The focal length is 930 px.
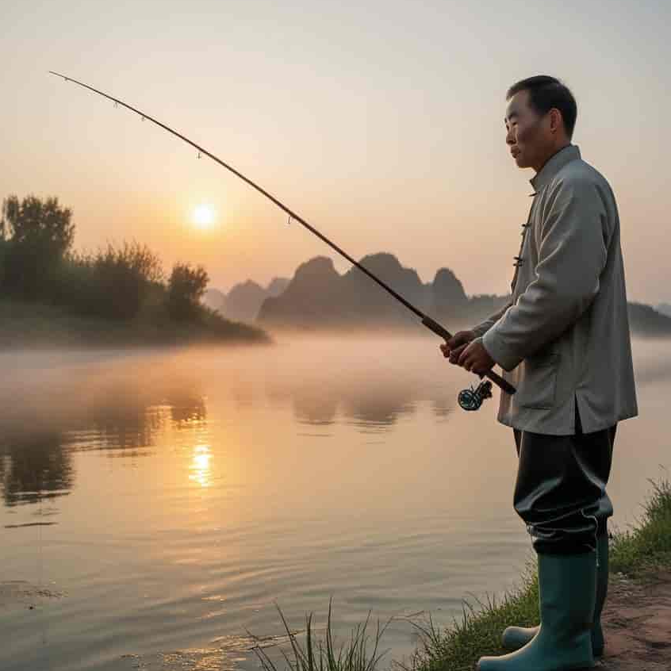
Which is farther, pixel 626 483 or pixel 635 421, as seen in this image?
pixel 635 421

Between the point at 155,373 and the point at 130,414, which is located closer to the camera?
the point at 130,414

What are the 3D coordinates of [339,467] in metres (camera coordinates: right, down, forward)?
(0.05, 1.71, 12.08)

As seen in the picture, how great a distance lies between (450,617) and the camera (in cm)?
558

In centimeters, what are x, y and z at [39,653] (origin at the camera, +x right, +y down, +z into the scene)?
(-156, 167, 498)

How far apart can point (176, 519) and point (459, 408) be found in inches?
543

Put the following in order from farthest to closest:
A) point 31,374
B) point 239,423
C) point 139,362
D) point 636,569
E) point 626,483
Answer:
point 139,362
point 31,374
point 239,423
point 626,483
point 636,569

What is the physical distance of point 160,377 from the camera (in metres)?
36.5

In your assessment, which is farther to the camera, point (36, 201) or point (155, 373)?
point (36, 201)

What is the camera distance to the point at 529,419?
323 cm

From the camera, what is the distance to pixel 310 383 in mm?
34058

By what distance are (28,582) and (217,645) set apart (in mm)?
1963

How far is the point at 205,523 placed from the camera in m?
8.66

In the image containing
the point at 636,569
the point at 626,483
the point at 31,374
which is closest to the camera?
the point at 636,569

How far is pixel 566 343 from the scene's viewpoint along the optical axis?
3.22 metres

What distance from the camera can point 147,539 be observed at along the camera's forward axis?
792 centimetres

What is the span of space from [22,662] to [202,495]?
5.33 metres

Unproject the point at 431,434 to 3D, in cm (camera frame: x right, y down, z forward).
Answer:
(167, 173, 1627)

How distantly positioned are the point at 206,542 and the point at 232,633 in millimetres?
2495

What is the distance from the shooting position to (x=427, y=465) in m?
12.4

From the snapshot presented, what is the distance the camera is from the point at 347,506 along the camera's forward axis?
9369 mm

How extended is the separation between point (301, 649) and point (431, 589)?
154 cm

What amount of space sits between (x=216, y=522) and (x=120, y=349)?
53430mm
